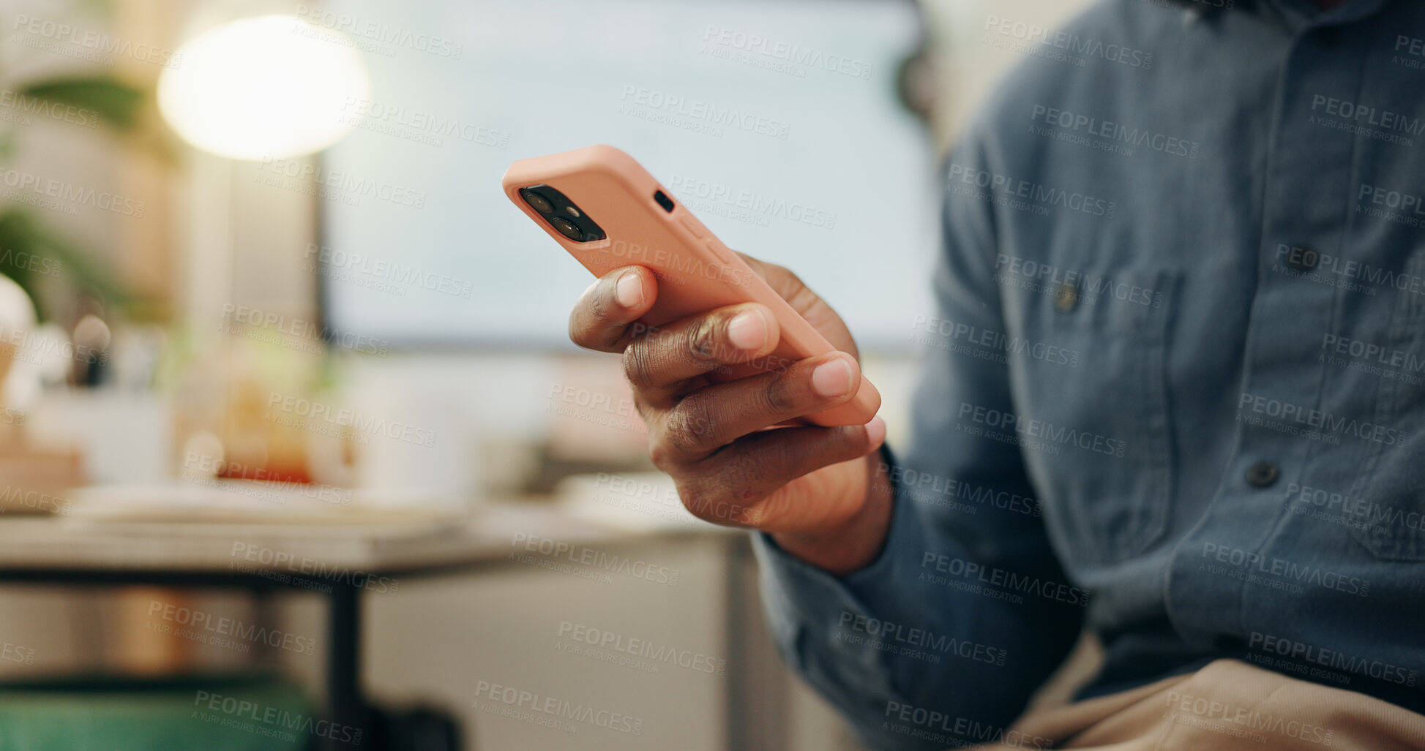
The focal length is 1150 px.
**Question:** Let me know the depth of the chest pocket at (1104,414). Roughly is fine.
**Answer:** The camera sees the chest pocket at (1104,414) at a depth of 51 cm.

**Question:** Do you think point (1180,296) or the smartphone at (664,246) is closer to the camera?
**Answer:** Of point (1180,296) and the smartphone at (664,246), the one in front from the camera's view is the smartphone at (664,246).

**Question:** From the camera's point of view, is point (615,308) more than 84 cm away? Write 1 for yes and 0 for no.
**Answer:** 0

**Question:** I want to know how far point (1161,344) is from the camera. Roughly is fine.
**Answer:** The distance between the lens and point (1161,344) is 50 cm.

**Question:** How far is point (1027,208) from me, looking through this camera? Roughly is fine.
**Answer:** Along the camera's viewing axis, point (1027,208) is 57 cm out.

